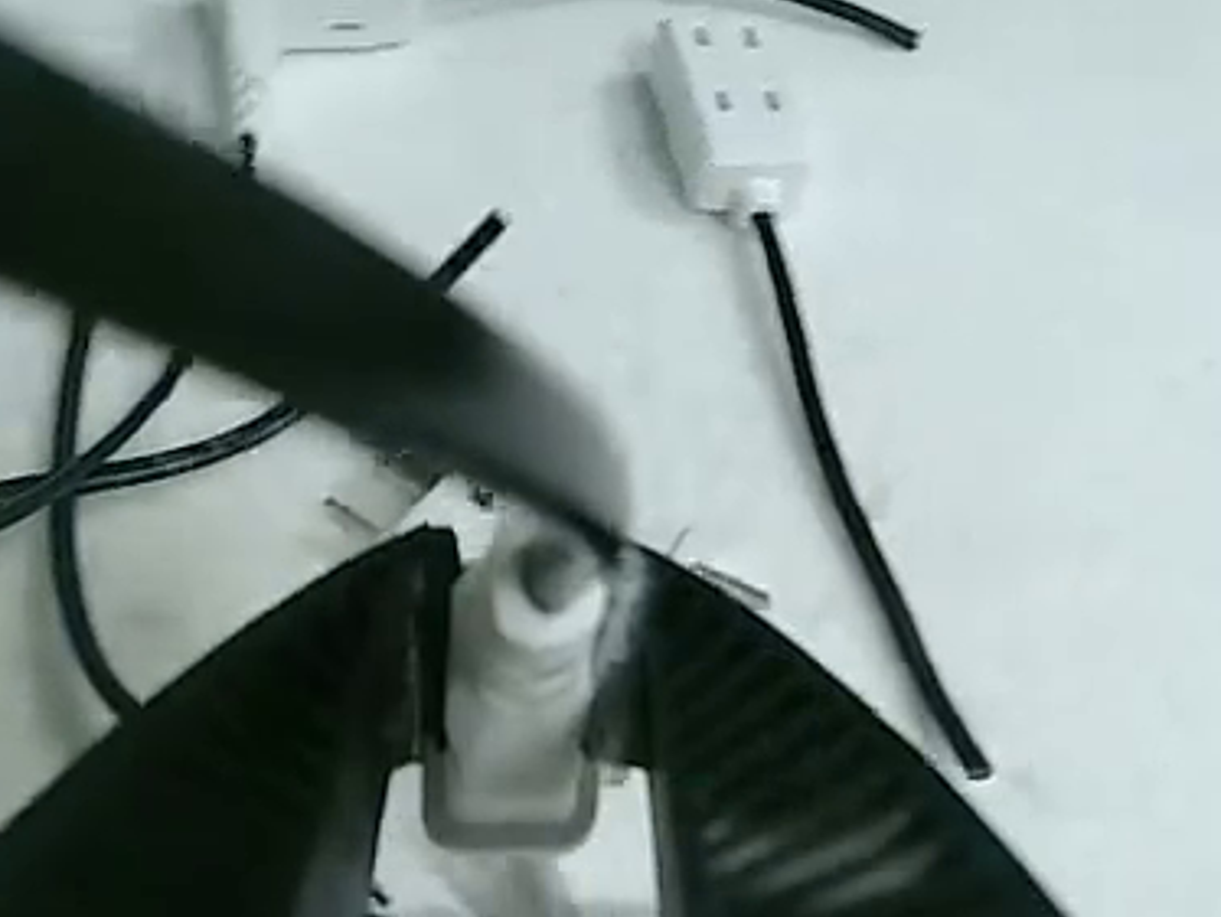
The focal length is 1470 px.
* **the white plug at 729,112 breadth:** 2.9 cm
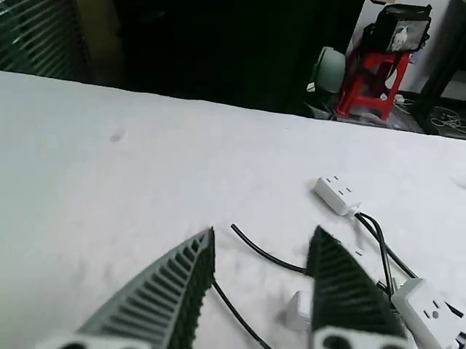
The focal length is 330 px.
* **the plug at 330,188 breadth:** 3.2 cm
